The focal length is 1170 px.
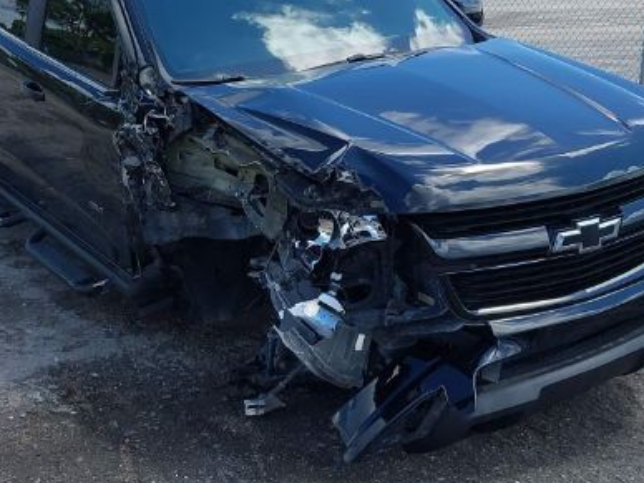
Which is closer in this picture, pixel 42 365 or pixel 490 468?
pixel 490 468

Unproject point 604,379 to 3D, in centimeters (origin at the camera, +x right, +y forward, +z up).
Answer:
(94, 405, -46)

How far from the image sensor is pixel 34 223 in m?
5.83

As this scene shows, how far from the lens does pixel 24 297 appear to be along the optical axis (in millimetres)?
5746

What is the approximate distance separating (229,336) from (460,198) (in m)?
1.89

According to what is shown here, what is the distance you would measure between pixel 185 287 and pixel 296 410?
0.65 meters

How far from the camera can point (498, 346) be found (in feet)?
12.2

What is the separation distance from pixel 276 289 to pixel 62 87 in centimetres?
180

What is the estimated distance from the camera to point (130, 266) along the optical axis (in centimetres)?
479

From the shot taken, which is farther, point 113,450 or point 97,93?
point 97,93

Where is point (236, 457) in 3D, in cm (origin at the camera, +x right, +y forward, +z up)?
(-30, 413, -76)

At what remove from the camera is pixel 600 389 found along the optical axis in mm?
4733

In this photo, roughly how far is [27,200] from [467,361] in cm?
304

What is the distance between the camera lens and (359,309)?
378 centimetres

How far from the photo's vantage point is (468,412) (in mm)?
3671

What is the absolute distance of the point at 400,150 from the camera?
3791mm

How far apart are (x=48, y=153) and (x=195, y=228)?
1.40 metres

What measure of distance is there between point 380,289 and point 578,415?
1.18 m

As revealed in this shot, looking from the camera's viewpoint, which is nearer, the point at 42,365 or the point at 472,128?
the point at 472,128

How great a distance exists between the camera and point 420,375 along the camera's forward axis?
376 centimetres

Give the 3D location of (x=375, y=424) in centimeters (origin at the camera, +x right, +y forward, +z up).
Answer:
(17, 377, -58)
